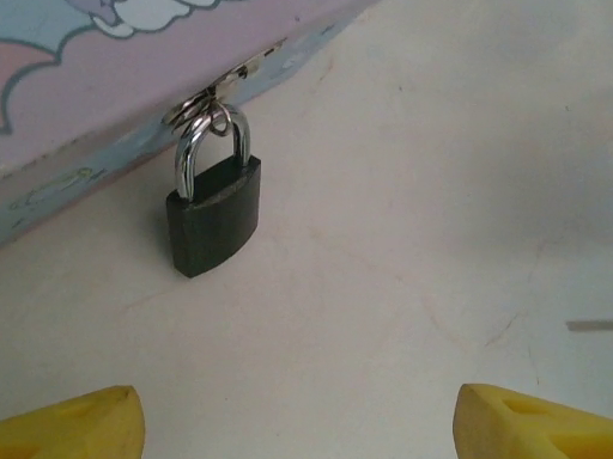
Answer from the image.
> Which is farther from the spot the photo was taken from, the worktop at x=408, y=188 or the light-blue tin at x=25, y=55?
the worktop
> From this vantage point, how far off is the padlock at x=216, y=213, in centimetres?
12.9 centimetres
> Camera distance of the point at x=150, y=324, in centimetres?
13.8 centimetres
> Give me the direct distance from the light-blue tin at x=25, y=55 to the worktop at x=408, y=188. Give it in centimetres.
17.9 centimetres
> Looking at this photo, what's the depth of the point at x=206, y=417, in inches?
5.6 inches
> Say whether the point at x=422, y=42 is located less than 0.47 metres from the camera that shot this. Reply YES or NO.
YES
